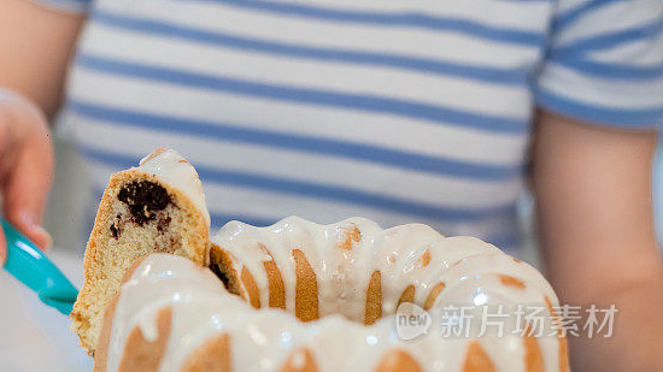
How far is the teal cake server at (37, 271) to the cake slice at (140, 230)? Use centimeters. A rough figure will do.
15 cm
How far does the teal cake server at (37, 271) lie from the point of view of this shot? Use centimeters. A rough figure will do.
78 cm
